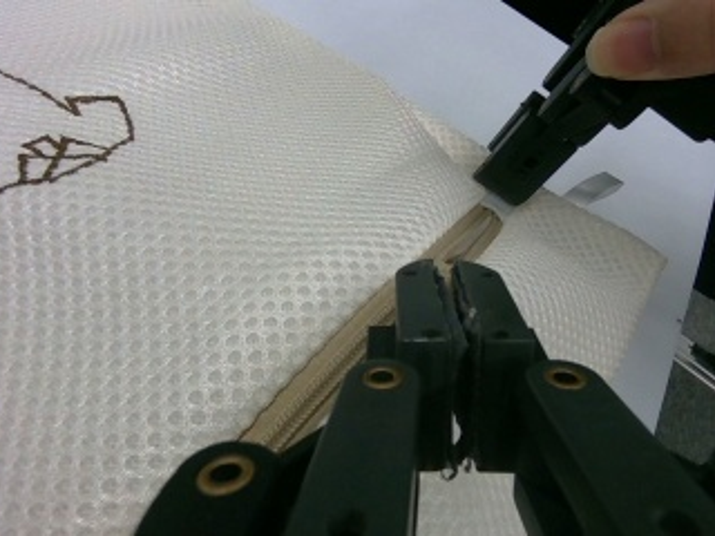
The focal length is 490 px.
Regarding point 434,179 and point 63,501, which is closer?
point 63,501

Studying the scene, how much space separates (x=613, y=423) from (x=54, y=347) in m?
0.130

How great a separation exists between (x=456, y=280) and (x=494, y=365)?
3.9 cm

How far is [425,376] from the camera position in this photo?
0.081 m

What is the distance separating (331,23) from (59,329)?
247mm

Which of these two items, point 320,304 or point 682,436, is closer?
point 320,304

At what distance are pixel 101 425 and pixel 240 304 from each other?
0.052 metres

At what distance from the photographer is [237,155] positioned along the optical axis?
202mm

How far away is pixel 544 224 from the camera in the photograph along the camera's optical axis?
21.9 centimetres

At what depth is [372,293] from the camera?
6.86 inches

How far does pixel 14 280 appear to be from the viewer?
0.153 meters

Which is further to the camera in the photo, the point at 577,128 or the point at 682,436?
the point at 682,436

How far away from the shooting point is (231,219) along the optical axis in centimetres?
18.0

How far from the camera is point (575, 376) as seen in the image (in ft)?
0.227

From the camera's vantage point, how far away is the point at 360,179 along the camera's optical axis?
209mm

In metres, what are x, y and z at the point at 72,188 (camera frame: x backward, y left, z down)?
(-0.173, 0.096, -0.027)

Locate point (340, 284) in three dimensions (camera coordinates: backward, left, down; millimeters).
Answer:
(-175, 6, 6)
